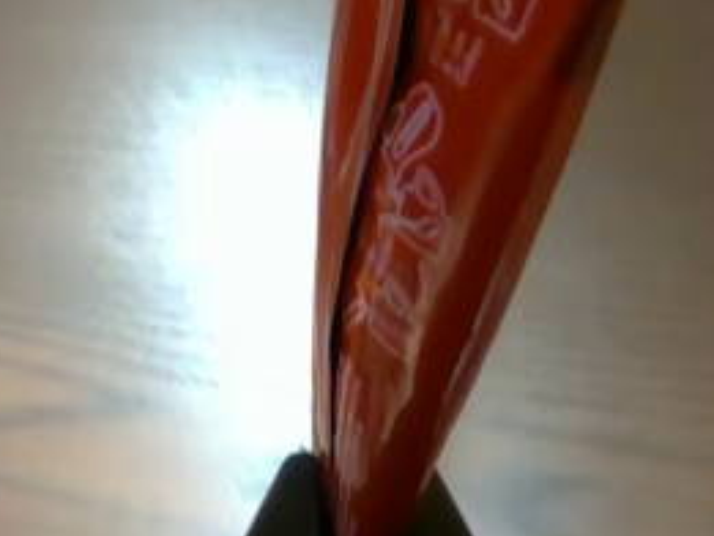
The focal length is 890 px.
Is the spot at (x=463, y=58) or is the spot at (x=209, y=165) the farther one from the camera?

The spot at (x=209, y=165)

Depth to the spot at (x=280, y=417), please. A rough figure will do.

32 cm

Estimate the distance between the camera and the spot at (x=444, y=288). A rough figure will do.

6 cm

